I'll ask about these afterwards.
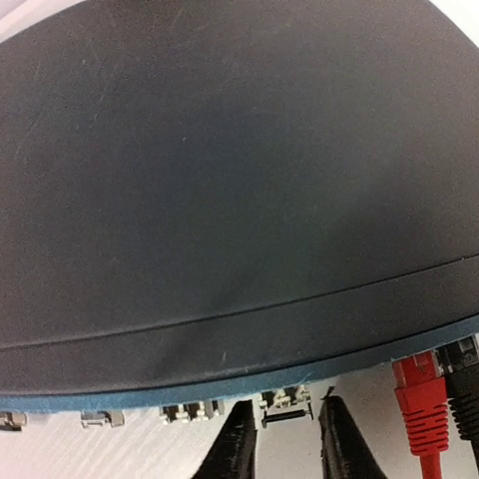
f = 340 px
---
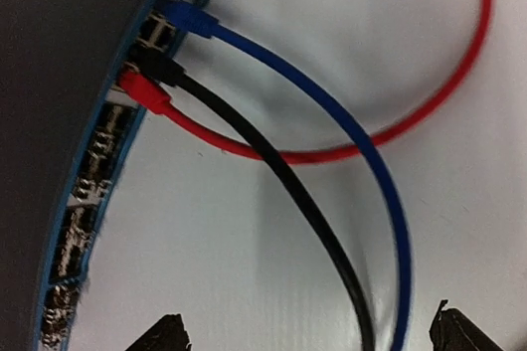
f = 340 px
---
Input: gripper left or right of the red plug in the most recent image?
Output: Right
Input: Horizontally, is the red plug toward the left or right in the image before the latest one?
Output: Right
